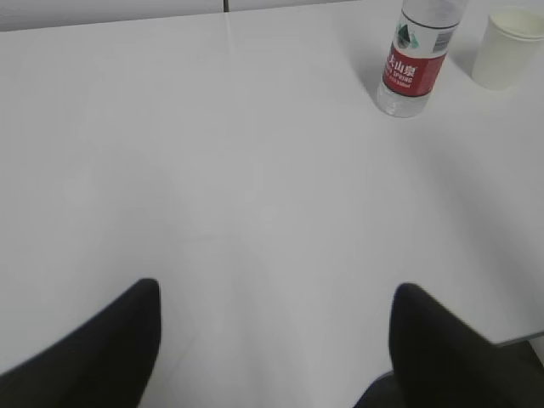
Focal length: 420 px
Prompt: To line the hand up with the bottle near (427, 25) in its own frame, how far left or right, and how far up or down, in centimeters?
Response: 13.9 to the right, 7.5 up

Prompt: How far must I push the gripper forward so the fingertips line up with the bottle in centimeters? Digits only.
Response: 31.5

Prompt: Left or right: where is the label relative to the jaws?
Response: right

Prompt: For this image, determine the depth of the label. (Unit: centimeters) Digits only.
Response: 41.1

